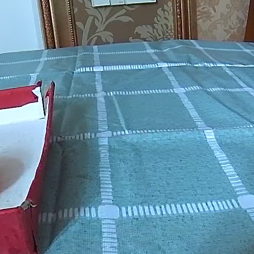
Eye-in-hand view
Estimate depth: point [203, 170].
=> 24.8 cm or so.
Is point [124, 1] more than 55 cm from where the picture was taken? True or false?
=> True
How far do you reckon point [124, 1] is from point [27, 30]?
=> Close to 26.4 cm.
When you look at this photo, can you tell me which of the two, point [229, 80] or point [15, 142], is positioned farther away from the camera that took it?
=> Point [229, 80] is deeper.
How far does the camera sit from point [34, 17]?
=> Roughly 88.5 cm.
